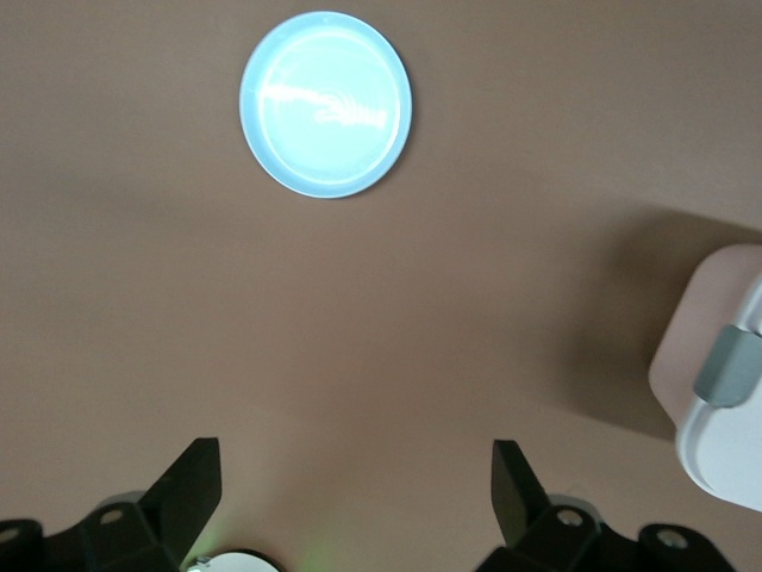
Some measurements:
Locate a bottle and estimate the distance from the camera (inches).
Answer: I'd need a view that shows the bottle, and this one doesn't.
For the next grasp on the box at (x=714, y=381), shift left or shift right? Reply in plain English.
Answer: For alignment with the box at (x=714, y=381), the direction of travel is right.
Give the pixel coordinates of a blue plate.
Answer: (x=324, y=103)
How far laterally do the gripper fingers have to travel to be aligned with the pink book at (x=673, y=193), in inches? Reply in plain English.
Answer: The camera can't see the pink book from here.
